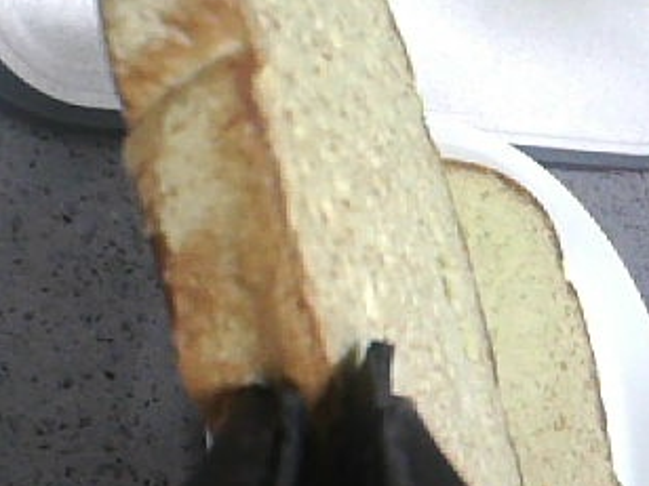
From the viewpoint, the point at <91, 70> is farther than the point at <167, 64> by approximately 14.2 centimeters.
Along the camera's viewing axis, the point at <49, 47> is 26.3 centimeters out.
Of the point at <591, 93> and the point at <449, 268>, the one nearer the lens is the point at <449, 268>.
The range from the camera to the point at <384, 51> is 16.3 centimeters.
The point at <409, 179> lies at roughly 15.8 centimeters from the camera.
